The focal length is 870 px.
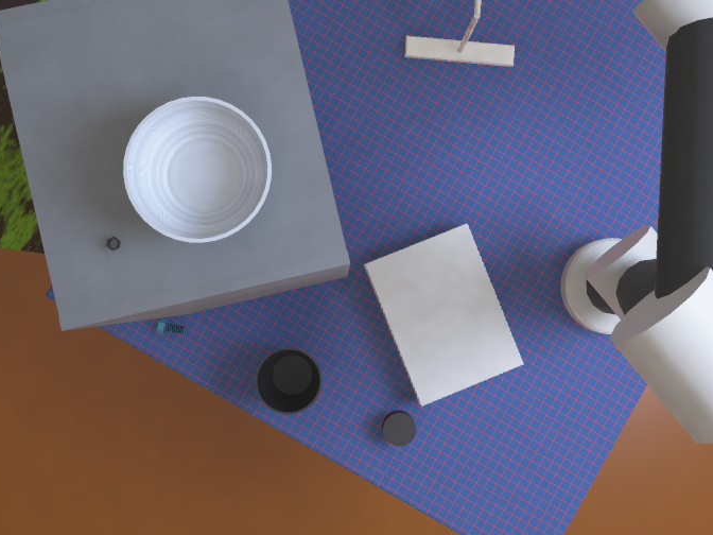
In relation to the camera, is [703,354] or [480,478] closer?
[703,354]

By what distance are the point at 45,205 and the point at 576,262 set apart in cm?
77.4

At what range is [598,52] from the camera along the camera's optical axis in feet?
4.182

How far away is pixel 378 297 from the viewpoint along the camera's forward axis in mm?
1212

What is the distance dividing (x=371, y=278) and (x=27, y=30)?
61.8 centimetres

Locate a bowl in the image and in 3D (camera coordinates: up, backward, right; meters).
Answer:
(197, 169), at (0.079, -0.699, -0.127)

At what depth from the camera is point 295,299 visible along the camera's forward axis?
1.256 metres

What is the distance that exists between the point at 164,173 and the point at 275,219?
0.094 metres

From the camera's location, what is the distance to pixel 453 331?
1212mm

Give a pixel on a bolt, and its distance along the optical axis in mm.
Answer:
[169,327], 1238 mm

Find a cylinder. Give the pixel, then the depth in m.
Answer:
[399,428], 1.222 m

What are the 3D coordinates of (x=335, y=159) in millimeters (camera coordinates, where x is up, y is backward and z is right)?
(157, -1263, -30)

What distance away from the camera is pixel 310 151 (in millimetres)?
705

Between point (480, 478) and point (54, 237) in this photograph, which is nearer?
point (54, 237)

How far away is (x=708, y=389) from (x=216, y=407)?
138.8 cm

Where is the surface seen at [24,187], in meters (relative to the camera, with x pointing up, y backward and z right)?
(0.133, -1.461, -0.550)

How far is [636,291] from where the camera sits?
3.059 ft

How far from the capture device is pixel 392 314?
1.211m

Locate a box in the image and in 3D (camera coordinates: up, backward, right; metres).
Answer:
(444, 314), at (-0.066, -1.213, 0.123)

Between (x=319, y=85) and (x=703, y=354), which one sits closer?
(x=703, y=354)

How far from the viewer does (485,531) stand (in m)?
1.250
